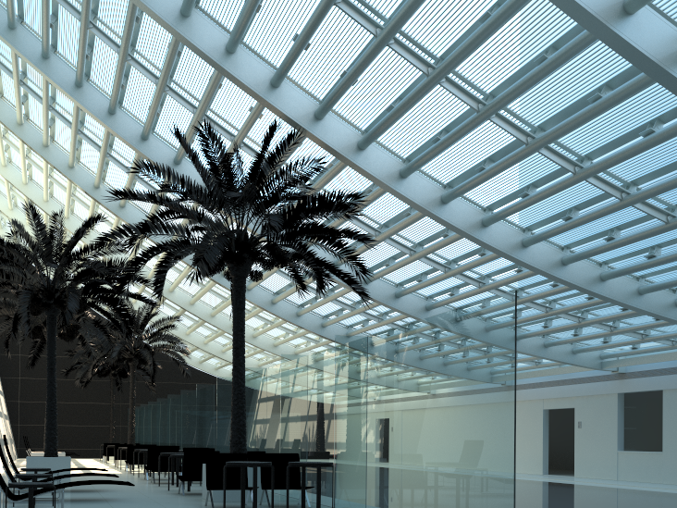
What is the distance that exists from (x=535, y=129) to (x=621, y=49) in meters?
3.24

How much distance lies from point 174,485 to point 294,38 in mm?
10188

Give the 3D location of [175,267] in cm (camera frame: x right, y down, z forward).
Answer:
(-593, 49, 2960)

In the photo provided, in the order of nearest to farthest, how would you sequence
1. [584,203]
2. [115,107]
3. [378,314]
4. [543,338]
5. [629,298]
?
[584,203] < [629,298] < [115,107] < [543,338] < [378,314]

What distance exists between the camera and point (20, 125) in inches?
1012

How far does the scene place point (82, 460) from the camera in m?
37.8

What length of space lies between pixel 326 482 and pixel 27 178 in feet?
72.1

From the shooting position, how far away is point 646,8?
1044 centimetres

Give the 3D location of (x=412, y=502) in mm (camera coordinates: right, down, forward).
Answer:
(963, 3150, 10020)

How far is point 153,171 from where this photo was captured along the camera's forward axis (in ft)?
46.1

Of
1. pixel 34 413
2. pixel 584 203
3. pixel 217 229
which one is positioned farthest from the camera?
pixel 34 413

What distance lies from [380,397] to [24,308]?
9.88 m

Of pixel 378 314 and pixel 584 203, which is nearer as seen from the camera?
pixel 584 203

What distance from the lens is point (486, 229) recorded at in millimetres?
16368

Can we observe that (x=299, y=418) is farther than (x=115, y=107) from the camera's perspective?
No

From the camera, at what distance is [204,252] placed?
1327 centimetres

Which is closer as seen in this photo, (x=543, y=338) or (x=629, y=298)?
(x=629, y=298)

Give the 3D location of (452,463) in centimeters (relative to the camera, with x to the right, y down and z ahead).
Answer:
(134, 239, 915)

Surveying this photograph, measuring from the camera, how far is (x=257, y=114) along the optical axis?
1657 cm

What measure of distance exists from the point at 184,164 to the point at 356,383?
10821mm

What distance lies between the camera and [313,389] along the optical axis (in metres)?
14.1

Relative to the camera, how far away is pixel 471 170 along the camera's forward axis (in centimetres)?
1554

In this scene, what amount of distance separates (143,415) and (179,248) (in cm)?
2303
